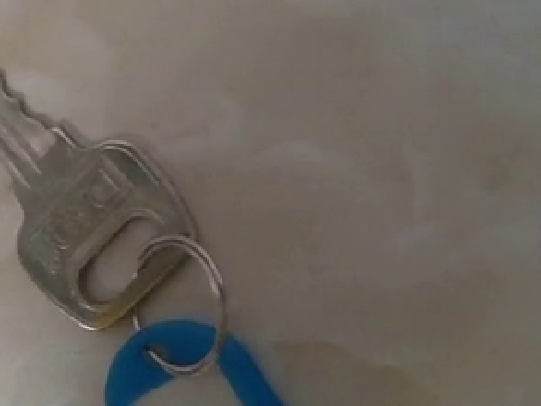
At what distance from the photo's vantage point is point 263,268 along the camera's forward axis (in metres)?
0.094

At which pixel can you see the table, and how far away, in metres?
(471,30), 0.086 metres

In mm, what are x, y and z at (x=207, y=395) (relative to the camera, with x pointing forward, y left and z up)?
(98, 9, -26)

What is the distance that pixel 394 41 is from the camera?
0.288ft

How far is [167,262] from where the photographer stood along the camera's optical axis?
0.097 m

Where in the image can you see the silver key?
[56, 187]

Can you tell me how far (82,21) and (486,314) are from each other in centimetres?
6.3

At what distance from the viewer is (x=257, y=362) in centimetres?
9.6

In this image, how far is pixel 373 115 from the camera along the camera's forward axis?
0.293 feet

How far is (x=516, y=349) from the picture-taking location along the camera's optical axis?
0.089 metres

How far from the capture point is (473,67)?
0.086 meters

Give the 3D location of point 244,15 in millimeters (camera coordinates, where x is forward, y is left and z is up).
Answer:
(91, 3, 23)

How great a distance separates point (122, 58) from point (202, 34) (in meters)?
0.011

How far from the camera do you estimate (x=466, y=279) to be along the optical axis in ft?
0.293

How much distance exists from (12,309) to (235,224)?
0.037 meters
